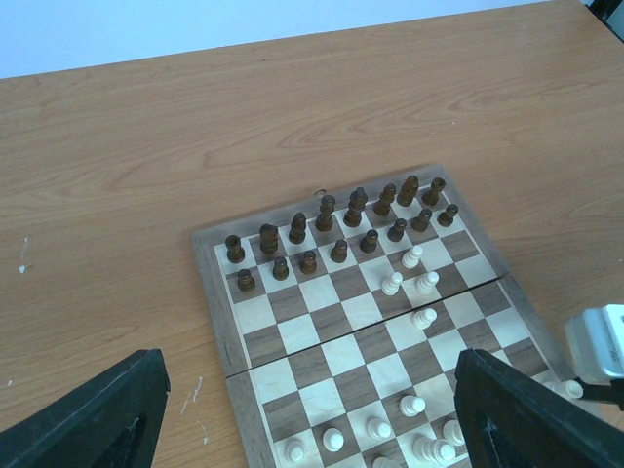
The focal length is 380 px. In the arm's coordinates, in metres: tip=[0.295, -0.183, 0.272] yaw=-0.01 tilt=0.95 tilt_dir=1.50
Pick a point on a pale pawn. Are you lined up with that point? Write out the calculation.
Pale pawn: pixel (410, 258)
Going straight down, the gripper lands at: (287, 425)
Gap right in the image ≈ 0.112 m
Gap up in the image ≈ 0.141 m
Image right, in the arm's axes = (cos(yaw), sin(yaw)) = (cos(-0.01), sin(-0.01)) = (1.000, -0.010)
Image up, in the arm's axes = (-sin(yaw), cos(yaw)) = (0.010, 1.000)
Move = gap right × image right + gap up × image up = 0.112 × (1.000, -0.010) + 0.141 × (0.010, 1.000) = (0.113, 0.140) m
Target = tip + move = (0.295, -0.183) + (0.113, 0.140) = (0.408, -0.043) m
Length of the move = √(0.113² + 0.140²) = 0.180 m
Lined up (within 0.02 m)? 0.180 ≥ 0.02, so no
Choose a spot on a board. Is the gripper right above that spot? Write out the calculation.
Board: pixel (293, 314)
Going straight down, the gripper lands at: (287, 425)
Gap right in the image ≈ 0.003 m
Gap up in the image ≈ 0.090 m
Image right, in the arm's axes = (cos(yaw), sin(yaw)) = (cos(-0.01), sin(-0.01)) = (1.000, -0.010)
Image up, in the arm's axes = (-sin(yaw), cos(yaw)) = (0.010, 1.000)
Move = gap right × image right + gap up × image up = 0.003 × (1.000, -0.010) + 0.090 × (0.010, 1.000) = (0.004, 0.090) m
Target = tip + move = (0.295, -0.183) + (0.004, 0.090) = (0.299, -0.093) m
Length of the move = √(0.004² + 0.090²) = 0.090 m
Lined up (within 0.02 m)? 0.090 ≥ 0.02, so no
